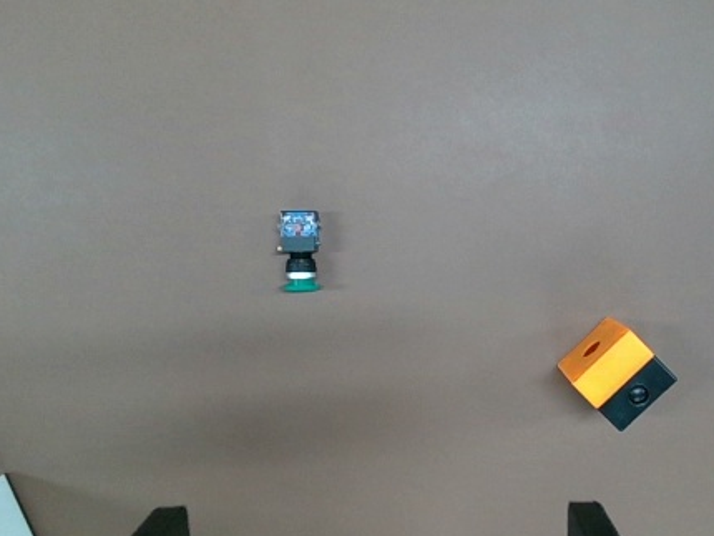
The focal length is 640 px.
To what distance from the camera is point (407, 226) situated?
25.05 inches

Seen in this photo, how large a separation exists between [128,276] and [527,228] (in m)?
0.403

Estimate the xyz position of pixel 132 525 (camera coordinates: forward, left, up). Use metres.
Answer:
(0.703, 0.238, -0.275)

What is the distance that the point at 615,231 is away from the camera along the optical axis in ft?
2.013

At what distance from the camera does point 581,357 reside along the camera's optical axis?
594mm

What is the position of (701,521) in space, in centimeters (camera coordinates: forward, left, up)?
(63.4, -36.2, -26.8)

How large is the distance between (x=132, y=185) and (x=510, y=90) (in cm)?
38.4

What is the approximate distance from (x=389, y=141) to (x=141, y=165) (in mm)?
246

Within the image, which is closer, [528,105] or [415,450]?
[528,105]

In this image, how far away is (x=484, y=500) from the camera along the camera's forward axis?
0.658 meters

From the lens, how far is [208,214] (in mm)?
658

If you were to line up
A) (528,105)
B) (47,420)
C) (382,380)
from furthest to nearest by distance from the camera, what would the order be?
(47,420) → (382,380) → (528,105)

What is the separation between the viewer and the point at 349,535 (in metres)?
0.678

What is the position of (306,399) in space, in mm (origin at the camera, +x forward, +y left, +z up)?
(667, 51, -135)

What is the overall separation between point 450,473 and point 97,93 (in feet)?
1.708

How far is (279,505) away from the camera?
2.241 feet

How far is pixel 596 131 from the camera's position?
60.6cm

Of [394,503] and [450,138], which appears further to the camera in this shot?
[394,503]

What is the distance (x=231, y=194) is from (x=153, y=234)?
8.9cm

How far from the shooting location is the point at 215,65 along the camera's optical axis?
0.641 m

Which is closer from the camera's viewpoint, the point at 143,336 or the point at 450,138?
the point at 450,138

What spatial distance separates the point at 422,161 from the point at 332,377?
236mm

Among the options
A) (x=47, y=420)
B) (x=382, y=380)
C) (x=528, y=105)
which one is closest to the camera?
(x=528, y=105)
